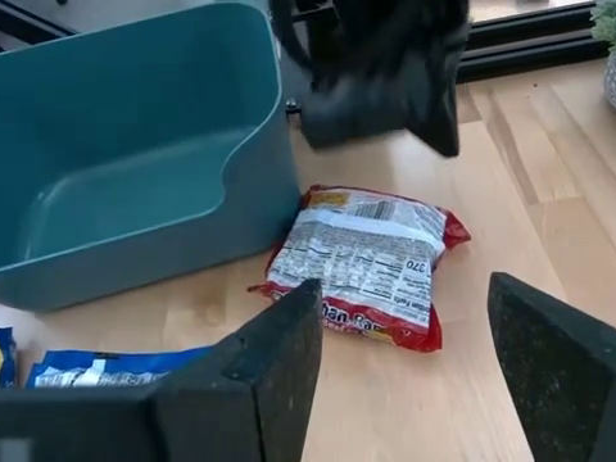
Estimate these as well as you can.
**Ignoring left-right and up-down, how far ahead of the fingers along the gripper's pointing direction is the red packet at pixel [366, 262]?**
0.157m

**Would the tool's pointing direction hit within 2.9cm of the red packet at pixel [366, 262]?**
nope

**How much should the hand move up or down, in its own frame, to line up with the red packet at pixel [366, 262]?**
down 0.060m

